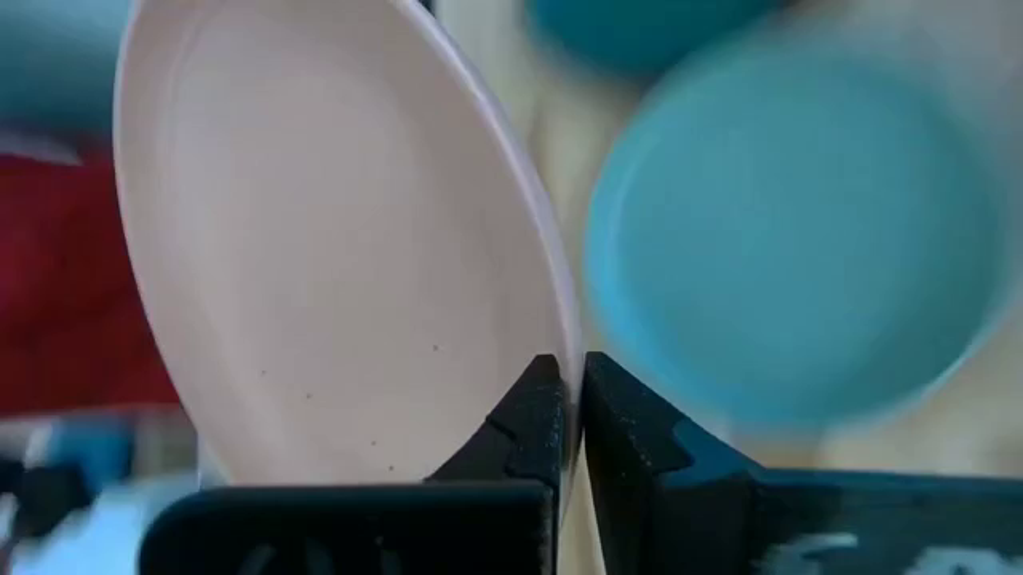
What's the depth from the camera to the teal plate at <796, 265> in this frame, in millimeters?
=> The depth is 246 millimeters.
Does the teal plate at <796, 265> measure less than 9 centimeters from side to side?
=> No.
